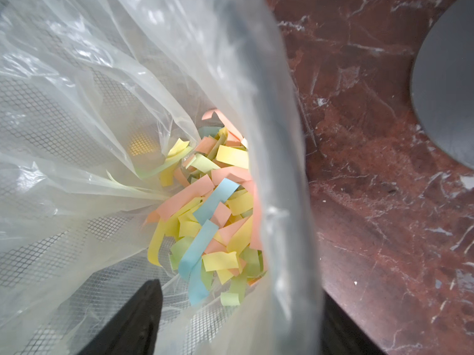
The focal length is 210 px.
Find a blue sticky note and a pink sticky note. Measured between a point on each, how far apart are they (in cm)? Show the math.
Blue sticky note: pixel (227, 187), depth ≈ 25.0 cm
Pink sticky note: pixel (202, 186), depth ≈ 26.0 cm
Difference in the image plane ≈ 3.1 cm
Depth difference = 26.0 - 25.0 = 1.0 cm
Total distance = √(difference in the image plane² + depth difference²) = √(3.1² + 1.0²) = 3.3 cm
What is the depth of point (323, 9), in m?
0.28
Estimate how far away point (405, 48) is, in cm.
24.4
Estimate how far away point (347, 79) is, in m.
0.27
